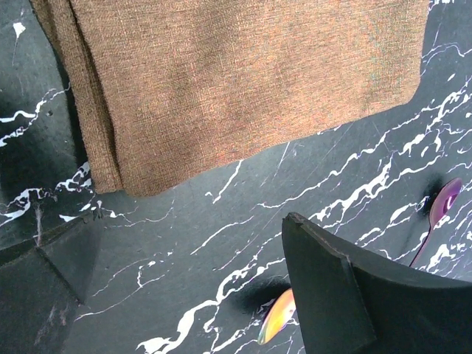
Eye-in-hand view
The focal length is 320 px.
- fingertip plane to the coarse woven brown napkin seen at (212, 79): 0.067 metres
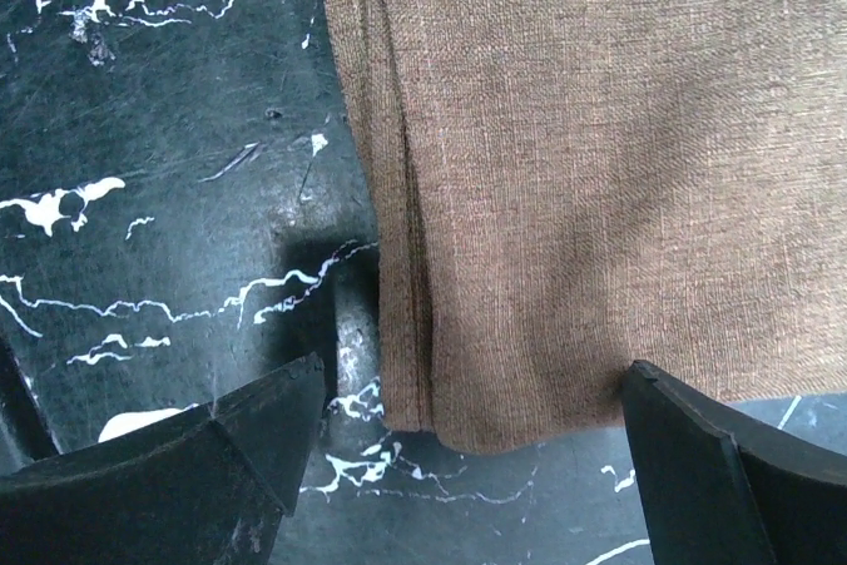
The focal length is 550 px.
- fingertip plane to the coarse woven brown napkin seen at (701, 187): 0.037 metres
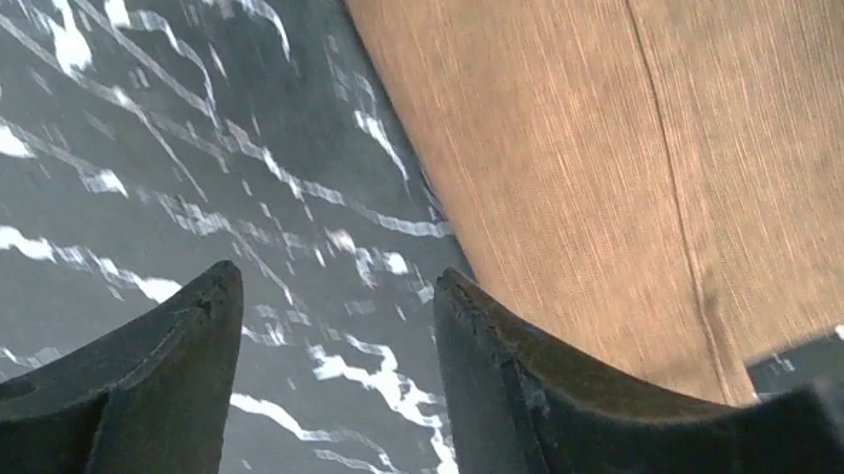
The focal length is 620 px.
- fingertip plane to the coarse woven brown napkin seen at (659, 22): 0.071 metres
